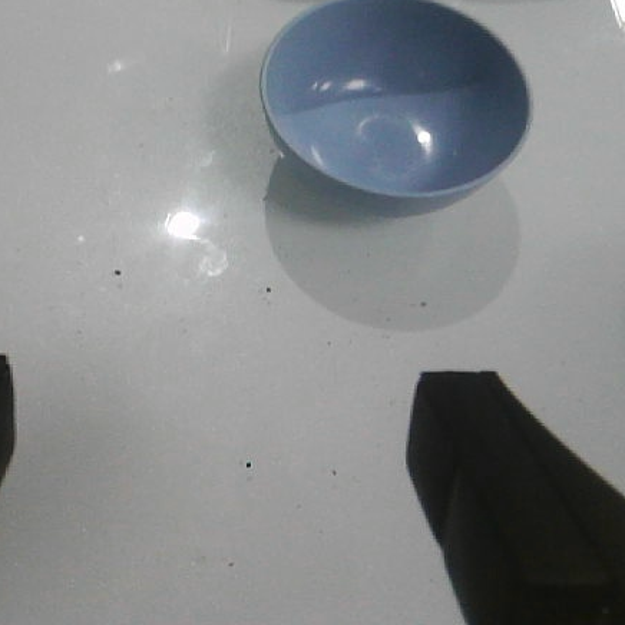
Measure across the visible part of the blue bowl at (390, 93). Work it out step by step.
Physical span ≈ 13.2 cm
Edges: (272, 45), (516, 144)
Apparent span = √((516 - 272)² + (144 - 45)²) = 263 px
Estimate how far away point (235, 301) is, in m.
0.355
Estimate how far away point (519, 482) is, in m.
0.084
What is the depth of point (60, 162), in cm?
39.7
